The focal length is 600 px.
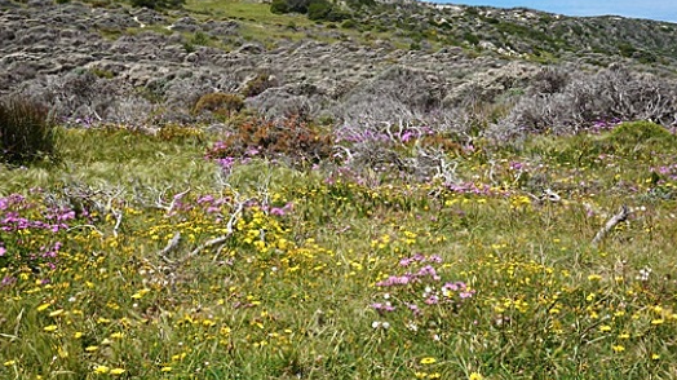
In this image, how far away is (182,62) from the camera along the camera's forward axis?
28799 millimetres

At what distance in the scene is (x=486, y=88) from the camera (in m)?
18.6

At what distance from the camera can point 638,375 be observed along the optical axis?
3.26 m

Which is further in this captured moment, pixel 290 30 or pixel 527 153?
pixel 290 30

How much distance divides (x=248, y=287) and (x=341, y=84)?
1785cm

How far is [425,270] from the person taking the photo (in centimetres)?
443

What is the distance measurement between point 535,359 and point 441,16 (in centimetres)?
6157

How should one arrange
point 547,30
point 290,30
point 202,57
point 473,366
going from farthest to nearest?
point 547,30 > point 290,30 > point 202,57 > point 473,366

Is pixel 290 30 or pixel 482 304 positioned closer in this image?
pixel 482 304

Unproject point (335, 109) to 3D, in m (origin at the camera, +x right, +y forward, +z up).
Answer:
(-0.09, 16.51, 2.22)

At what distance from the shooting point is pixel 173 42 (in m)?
33.7

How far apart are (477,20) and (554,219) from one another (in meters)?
58.9

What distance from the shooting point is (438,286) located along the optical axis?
4246mm

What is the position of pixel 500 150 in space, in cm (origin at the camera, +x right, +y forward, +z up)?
(267, 1004, 65)

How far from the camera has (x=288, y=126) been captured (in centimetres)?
1046

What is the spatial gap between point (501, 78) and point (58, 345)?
59.5ft

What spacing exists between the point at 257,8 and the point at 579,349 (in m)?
54.1

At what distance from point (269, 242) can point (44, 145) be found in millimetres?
5249

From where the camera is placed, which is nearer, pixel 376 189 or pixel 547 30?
pixel 376 189

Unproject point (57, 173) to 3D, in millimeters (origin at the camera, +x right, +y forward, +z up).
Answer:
(-3515, 7431, 202)

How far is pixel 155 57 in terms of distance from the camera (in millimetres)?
28595

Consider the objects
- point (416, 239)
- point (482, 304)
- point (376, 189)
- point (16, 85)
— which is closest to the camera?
point (482, 304)

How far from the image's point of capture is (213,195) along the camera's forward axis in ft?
21.6
